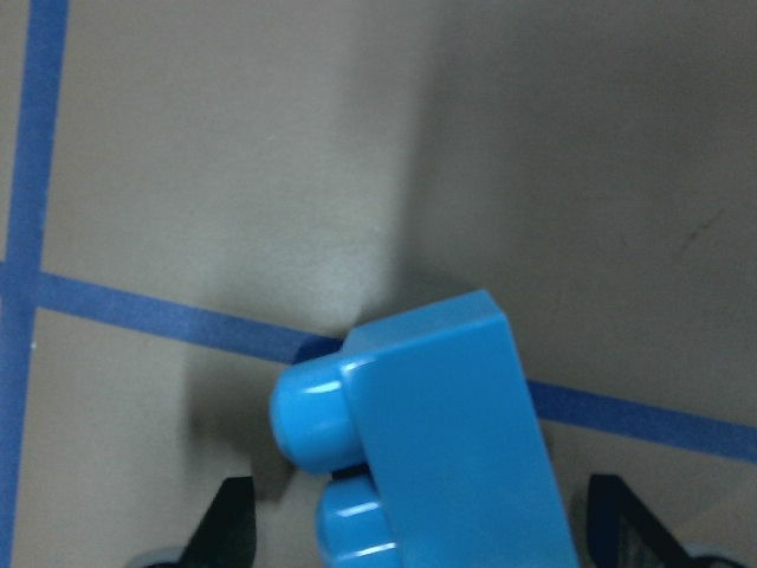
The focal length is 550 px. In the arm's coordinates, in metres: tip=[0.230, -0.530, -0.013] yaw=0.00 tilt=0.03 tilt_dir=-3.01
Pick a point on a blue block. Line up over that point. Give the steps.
Blue block: at (421, 399)
Where the gripper would land: (424, 483)
Error right in the picture: about -0.002 m
Error up in the picture: about 0.041 m
Picture right, in the arm's axes = (cos(yaw), sin(yaw)) = (cos(0.00), sin(0.00)) = (1.000, 0.000)
Picture up, in the arm's axes = (-sin(yaw), cos(yaw)) = (0.000, 1.000)
Move = error right * picture right + error up * picture up = -0.002 * (1.000, 0.000) + 0.041 * (0.000, 1.000) = (-0.002, 0.041) m
Goal = tip + move = (0.230, -0.530) + (-0.002, 0.041) = (0.228, -0.489) m
Distance to move = sqrt((-0.002)^2 + 0.041^2) = 0.041 m
Lined up before moving (within 0.02 m)? 0.041 >= 0.02, so no
